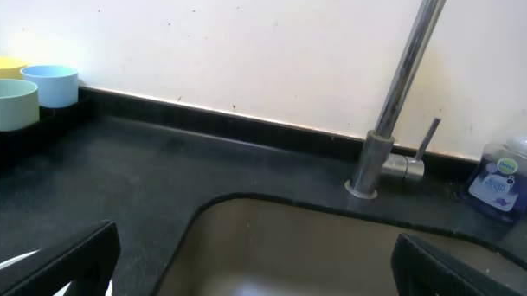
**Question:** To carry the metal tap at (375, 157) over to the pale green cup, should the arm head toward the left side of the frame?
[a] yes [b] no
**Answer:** a

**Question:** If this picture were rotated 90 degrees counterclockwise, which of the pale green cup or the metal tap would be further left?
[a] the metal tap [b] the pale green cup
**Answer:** b

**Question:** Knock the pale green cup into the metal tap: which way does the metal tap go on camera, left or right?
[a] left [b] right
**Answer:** b

